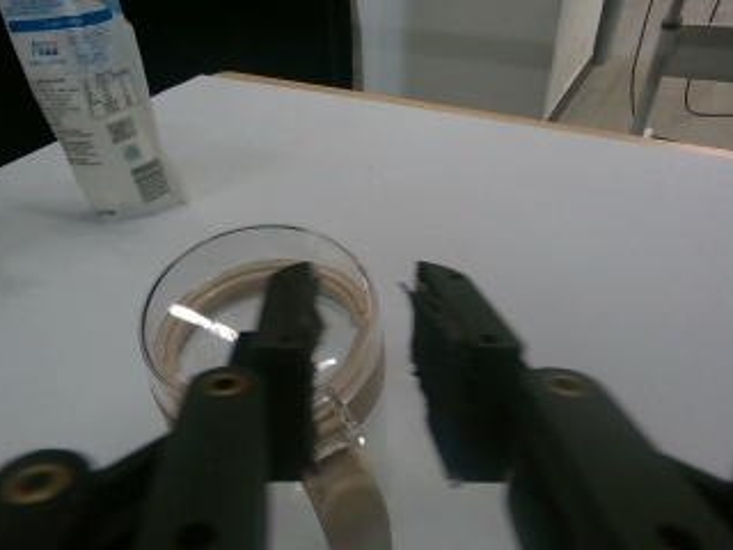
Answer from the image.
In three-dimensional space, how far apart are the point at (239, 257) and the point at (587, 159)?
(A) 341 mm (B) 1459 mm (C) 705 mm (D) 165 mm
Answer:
A
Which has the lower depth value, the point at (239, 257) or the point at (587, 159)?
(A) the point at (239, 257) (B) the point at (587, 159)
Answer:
A
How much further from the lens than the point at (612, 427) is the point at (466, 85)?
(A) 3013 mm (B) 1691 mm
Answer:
B
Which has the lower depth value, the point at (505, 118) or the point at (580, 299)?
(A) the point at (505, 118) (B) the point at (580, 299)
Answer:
B
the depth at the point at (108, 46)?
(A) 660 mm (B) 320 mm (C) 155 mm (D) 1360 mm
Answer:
B
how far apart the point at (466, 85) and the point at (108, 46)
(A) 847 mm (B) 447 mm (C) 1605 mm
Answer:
C
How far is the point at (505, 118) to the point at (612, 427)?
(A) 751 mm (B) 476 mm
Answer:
B
